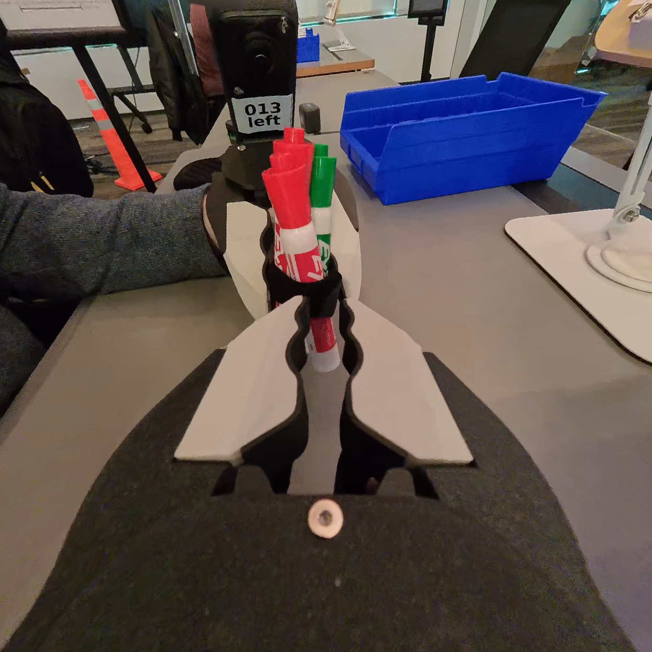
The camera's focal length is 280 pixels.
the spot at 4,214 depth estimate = 26.4 cm
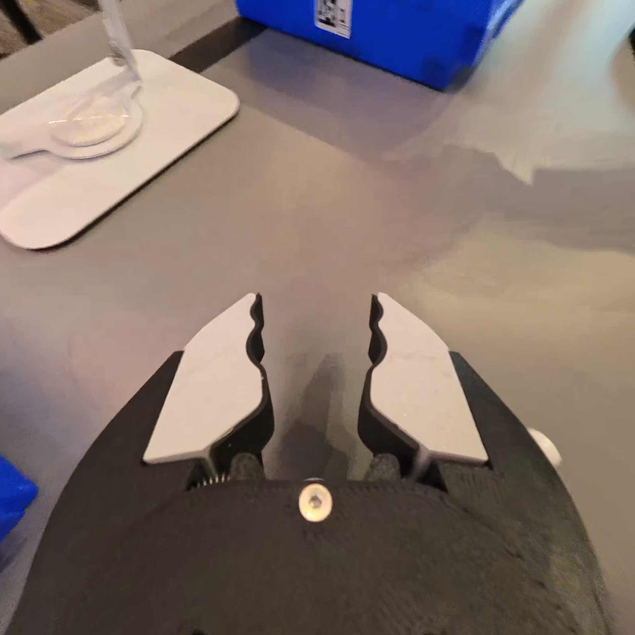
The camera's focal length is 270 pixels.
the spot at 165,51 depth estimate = 29.2 cm
